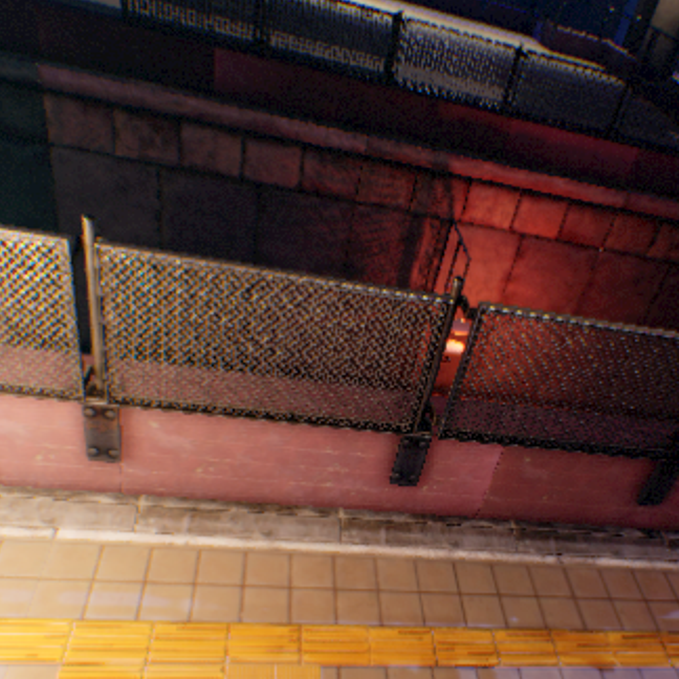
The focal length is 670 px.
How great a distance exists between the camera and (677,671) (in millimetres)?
4740

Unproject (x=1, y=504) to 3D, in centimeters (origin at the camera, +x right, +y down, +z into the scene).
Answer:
(-250, 129, 532)

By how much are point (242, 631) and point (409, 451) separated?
1.86 m

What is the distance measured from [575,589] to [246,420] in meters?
3.13

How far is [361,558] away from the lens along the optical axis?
535 centimetres

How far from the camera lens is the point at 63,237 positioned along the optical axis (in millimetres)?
4252

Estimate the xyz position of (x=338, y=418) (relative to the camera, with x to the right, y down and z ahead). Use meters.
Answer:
(0.02, 0.61, 5.01)

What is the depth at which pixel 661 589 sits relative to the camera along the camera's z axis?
5.47 m

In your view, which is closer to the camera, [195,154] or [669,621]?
[669,621]

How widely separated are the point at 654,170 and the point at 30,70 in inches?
503

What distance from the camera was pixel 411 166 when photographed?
1494 centimetres

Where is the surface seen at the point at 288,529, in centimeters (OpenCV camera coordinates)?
(-41, 160, 549)

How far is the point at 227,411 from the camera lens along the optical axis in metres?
4.94

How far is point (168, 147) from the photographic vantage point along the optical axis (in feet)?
48.8

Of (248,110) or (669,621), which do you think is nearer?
(669,621)

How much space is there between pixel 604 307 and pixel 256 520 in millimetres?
13972

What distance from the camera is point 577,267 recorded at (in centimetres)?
1639

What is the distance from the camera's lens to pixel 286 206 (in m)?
15.5

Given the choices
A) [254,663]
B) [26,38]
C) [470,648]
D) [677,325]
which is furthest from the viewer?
[677,325]

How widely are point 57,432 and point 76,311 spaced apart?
1239mm

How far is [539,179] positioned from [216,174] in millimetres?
6868

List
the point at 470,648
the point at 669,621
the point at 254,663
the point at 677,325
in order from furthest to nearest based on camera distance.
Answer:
the point at 677,325, the point at 669,621, the point at 470,648, the point at 254,663

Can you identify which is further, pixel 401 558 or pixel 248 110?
pixel 248 110
